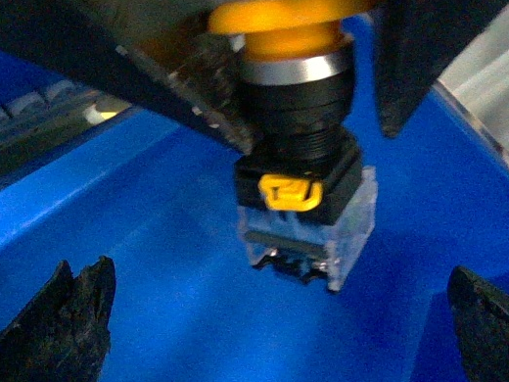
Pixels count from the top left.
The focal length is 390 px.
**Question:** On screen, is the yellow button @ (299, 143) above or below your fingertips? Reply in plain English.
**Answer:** In the picture, the yellow button @ (299, 143) is above the fingertips.

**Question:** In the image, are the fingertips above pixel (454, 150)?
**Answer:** No.

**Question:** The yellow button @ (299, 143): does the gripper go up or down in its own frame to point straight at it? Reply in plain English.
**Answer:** In the gripper frame, pointing straight at the yellow button @ (299, 143) requires the gripper to move up.

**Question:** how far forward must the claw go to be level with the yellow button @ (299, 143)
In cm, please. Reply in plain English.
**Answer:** The remaining forward travel before the fingers are even with the yellow button @ (299, 143) is 1.0 centimeters.

